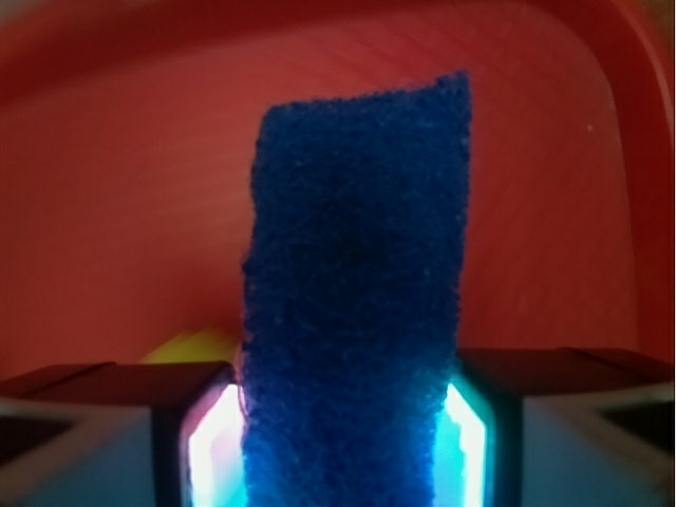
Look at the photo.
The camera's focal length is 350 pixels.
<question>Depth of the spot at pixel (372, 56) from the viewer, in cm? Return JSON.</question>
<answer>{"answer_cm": 11.3}</answer>
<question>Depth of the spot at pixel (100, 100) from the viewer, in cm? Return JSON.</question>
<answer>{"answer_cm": 10.6}</answer>
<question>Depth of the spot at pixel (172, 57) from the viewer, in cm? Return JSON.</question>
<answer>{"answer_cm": 10.7}</answer>
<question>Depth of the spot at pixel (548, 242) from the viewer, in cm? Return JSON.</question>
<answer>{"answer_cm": 12.7}</answer>
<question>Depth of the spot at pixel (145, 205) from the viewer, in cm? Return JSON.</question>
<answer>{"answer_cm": 11.1}</answer>
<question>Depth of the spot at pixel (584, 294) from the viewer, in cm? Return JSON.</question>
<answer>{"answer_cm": 13.1}</answer>
